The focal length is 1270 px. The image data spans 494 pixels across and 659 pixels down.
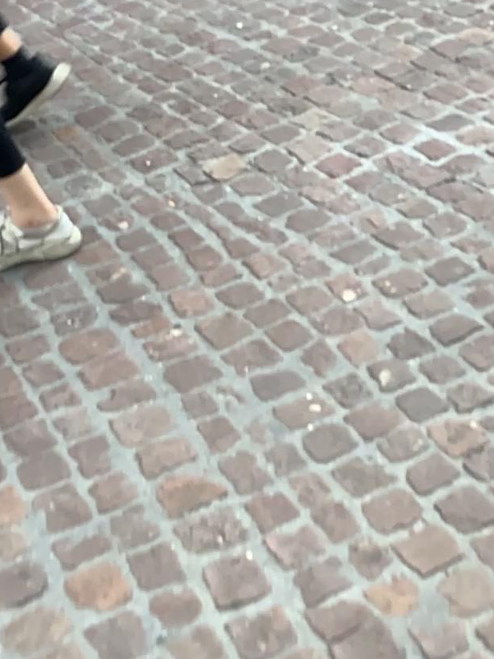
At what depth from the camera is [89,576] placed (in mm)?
2013

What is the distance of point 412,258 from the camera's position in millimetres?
2656

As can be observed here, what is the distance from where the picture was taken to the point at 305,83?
136 inches

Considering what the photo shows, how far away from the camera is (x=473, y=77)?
3.34 meters

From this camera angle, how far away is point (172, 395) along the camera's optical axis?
2373 mm

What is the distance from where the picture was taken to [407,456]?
7.09 feet

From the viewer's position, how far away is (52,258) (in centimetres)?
278

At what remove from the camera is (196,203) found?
2.97 meters

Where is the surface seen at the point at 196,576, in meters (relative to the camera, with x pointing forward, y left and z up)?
(1.99, 0.08, -0.38)

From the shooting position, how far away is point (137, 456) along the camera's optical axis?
2244 millimetres

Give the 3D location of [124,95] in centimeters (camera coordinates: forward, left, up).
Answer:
(352, 34, 65)

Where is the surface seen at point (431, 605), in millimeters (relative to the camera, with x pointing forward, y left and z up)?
(1883, -271, -404)
